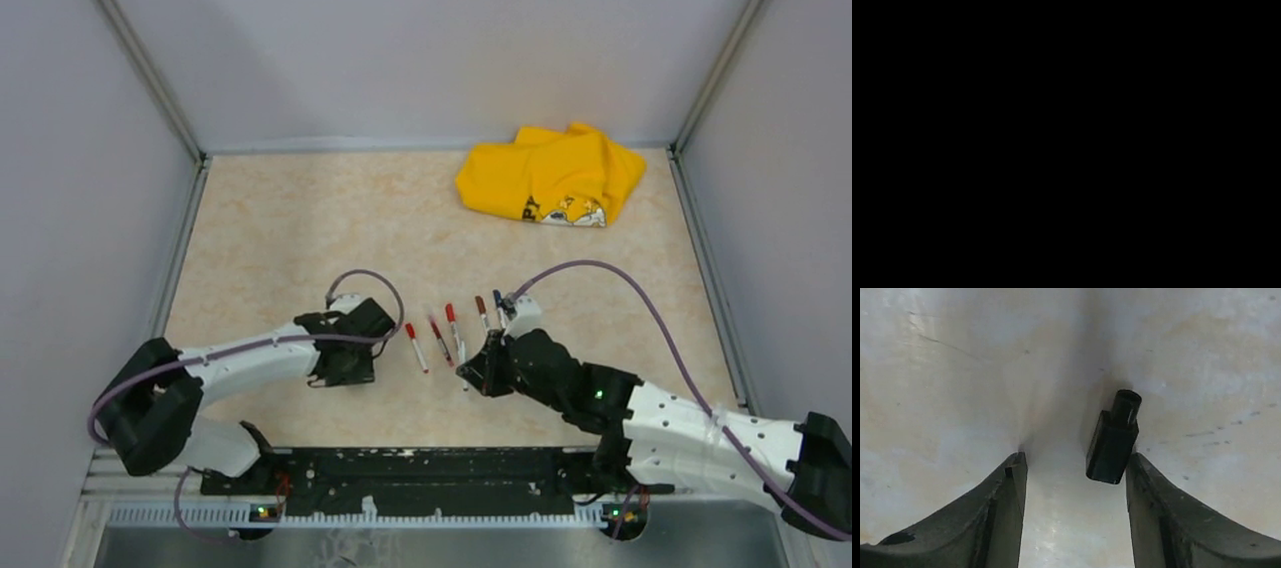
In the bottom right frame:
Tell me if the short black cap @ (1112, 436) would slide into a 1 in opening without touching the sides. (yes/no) Yes
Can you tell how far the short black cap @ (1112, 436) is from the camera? 14 cm
